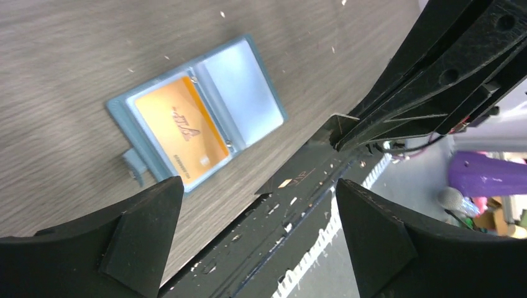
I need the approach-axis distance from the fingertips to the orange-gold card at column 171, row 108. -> 9.6 cm forward.
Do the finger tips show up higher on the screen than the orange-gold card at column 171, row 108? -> No.
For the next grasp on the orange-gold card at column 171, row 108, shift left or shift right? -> It's left for the orange-gold card at column 171, row 108.
